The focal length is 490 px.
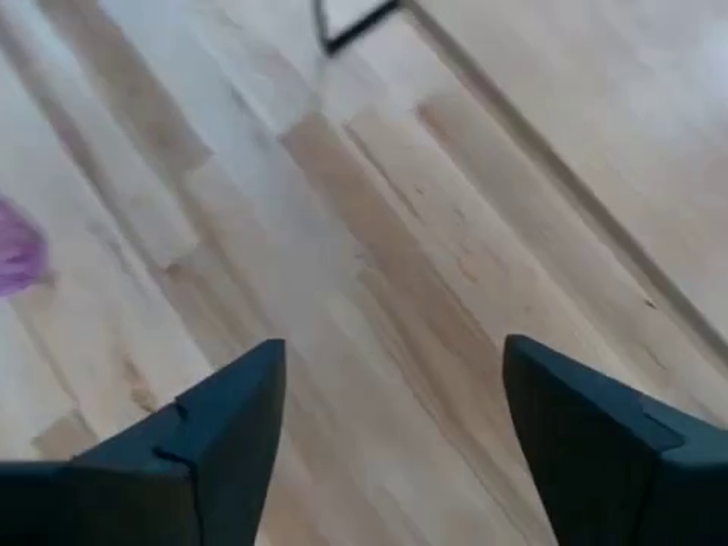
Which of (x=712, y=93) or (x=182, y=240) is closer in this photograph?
(x=712, y=93)

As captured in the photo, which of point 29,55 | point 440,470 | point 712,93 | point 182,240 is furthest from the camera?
point 29,55

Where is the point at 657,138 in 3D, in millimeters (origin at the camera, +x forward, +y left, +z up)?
(202, -119, 55)

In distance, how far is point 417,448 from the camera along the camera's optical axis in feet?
1.061

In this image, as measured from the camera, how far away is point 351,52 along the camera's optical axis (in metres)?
0.371

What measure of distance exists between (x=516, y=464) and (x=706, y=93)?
0.765 feet

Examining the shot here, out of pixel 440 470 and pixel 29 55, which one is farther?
pixel 29 55

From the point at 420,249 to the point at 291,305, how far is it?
0.098 m

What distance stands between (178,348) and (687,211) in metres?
0.304

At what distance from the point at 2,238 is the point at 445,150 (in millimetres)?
275

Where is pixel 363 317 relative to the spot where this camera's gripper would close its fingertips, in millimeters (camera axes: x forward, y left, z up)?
(229, 8, -12)

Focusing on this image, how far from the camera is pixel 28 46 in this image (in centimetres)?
38.1

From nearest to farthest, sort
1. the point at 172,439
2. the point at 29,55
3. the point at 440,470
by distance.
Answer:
the point at 172,439
the point at 440,470
the point at 29,55

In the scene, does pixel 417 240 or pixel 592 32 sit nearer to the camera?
pixel 592 32

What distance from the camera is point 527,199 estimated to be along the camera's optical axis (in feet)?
1.142

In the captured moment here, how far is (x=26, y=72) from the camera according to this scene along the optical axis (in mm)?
377

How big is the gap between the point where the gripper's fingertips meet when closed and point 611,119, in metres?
0.157

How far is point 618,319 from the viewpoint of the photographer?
0.333m

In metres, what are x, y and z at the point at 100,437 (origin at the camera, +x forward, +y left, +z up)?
(0.330, 0.181, -0.113)

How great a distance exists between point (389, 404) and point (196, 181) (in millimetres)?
211

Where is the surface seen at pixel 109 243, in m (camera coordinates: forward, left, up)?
(0.352, 0.186, 0.022)

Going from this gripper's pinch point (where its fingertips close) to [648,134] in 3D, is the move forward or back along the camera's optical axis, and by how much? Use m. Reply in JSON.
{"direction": "forward", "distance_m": 0.093}

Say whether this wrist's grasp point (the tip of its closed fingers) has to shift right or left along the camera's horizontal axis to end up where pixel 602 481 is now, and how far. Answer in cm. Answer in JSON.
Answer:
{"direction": "right", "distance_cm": 2.7}

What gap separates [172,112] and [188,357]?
0.604 ft

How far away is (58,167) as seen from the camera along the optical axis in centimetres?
36.3

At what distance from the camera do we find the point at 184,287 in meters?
0.345

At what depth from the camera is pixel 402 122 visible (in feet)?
1.183
